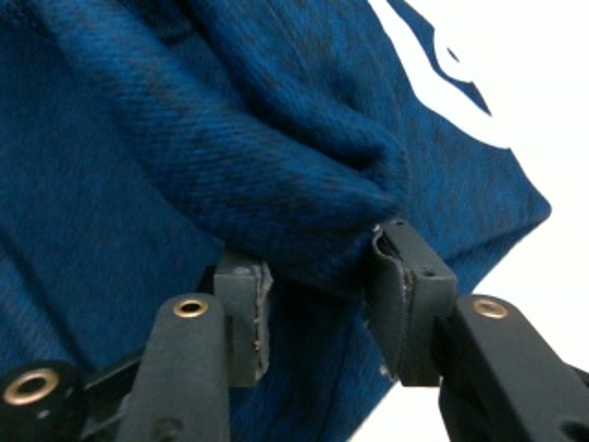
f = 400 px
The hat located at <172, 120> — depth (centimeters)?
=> Maybe 8.1 cm.
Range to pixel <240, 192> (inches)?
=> 3.2 in.
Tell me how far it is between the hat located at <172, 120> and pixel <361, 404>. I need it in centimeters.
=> My estimate is 8.7 cm.
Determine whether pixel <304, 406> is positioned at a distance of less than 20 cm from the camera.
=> yes
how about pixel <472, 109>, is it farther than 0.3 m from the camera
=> no
